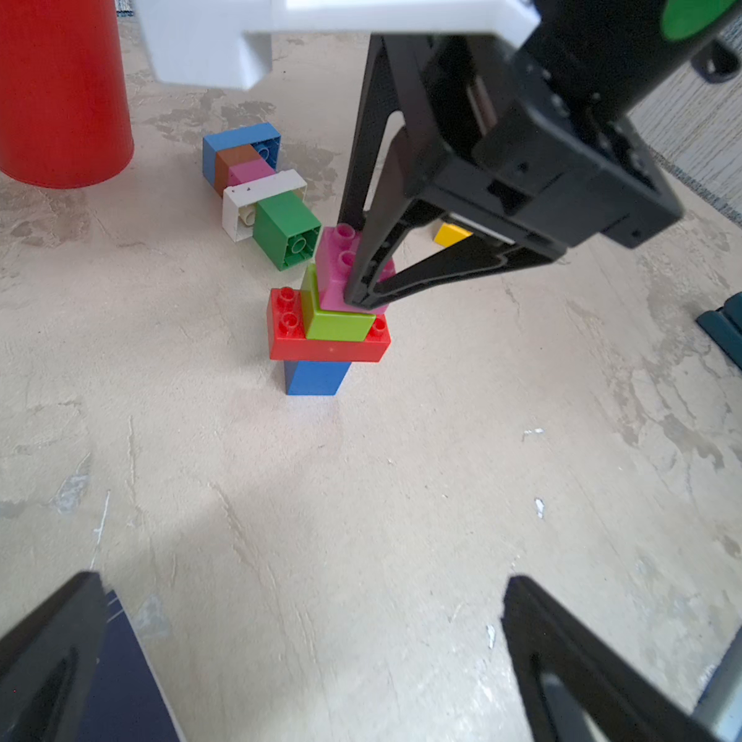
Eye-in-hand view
How far ahead along the tool axis is the red oblong brick at (328, 350) from the TCP? In centimetres, please. Digits only.
=> 13.1
If I wanted my jaws lined up with the red oblong brick at (328, 350), how far would I slide sideways? In centimetres, please.
=> right by 0.8
